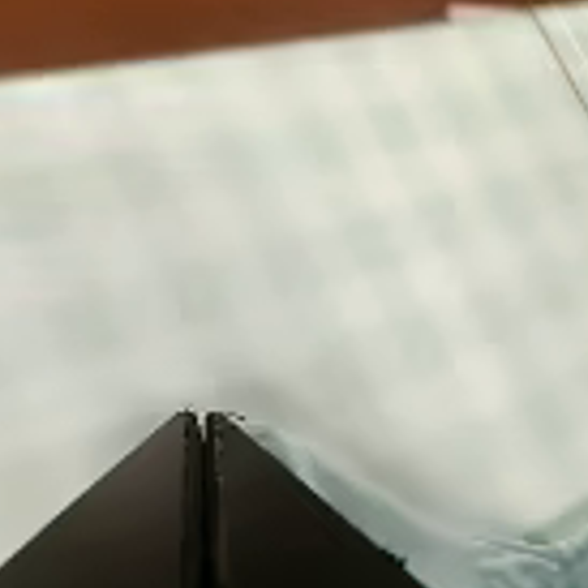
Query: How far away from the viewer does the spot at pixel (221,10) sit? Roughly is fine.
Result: 73 cm
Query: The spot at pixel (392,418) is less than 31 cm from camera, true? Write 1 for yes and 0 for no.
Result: 0
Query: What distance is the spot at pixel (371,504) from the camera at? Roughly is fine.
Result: 63 cm
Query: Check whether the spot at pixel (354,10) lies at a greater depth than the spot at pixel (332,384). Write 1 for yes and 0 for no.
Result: 1
